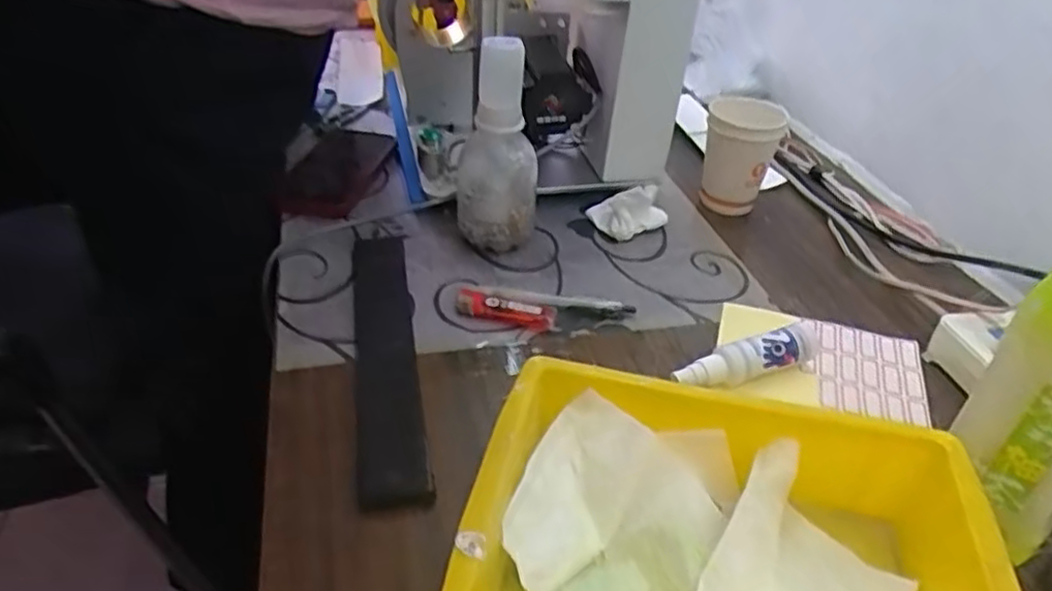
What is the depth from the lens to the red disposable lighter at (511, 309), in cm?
55.8
